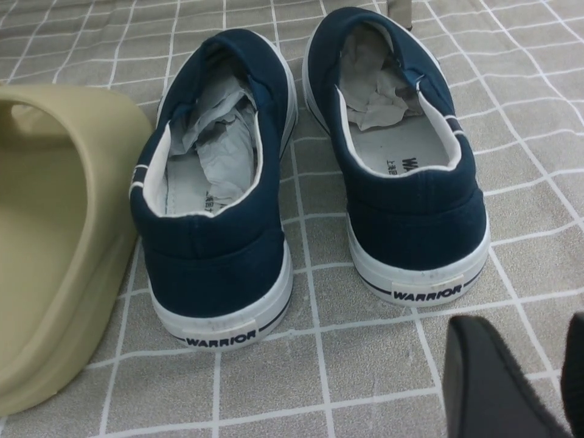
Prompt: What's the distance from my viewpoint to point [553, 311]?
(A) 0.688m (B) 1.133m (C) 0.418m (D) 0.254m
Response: (D)

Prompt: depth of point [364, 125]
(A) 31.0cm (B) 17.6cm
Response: (A)

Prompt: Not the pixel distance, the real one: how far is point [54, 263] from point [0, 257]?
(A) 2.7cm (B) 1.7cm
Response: (A)

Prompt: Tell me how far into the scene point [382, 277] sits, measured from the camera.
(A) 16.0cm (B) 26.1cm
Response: (B)

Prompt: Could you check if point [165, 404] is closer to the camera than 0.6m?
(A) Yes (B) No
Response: (A)

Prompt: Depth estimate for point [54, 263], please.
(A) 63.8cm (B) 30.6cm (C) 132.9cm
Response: (B)

